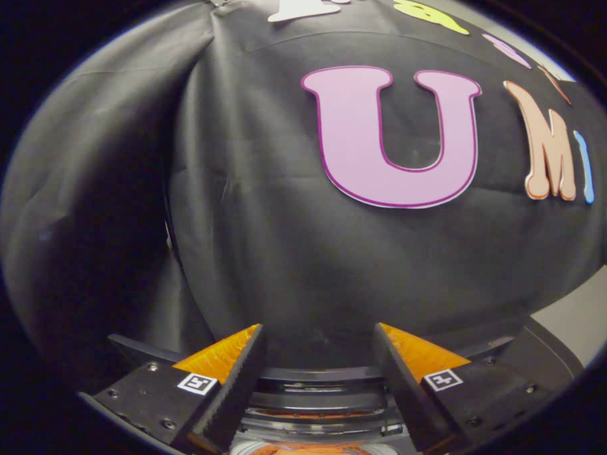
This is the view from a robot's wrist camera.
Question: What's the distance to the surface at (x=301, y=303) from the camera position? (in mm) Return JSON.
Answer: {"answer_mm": 374}

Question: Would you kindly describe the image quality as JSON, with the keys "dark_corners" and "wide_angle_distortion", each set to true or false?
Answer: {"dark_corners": true, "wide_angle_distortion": true}

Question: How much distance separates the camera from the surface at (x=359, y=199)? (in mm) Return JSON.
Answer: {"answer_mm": 330}

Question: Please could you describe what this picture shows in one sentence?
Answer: A wide-angle view past two black gripper fingers with orange parts shows a wrinkled black sheet with colourful cut-out letters on it, including a large pinkish-purple U.

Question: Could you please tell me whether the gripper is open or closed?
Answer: The gripper is open.

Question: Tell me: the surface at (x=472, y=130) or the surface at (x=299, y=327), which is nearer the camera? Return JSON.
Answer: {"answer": "surface at (x=472, y=130)"}

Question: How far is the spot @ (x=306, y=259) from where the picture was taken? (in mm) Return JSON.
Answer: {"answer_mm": 360}

